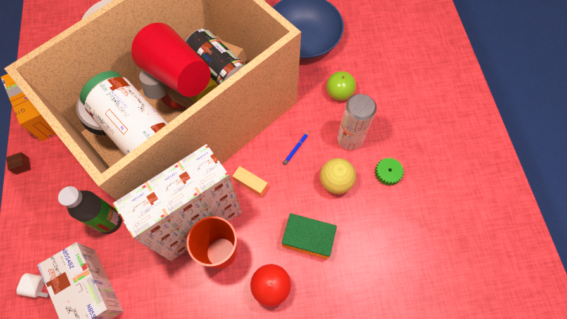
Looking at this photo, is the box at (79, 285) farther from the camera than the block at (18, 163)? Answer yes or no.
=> No.
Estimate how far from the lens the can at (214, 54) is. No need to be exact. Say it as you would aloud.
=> Seven hundred thirty-five millimetres.
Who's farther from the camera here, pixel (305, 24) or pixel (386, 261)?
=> Pixel (305, 24).
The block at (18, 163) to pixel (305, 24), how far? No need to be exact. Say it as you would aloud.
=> Six hundred fifty-four millimetres.
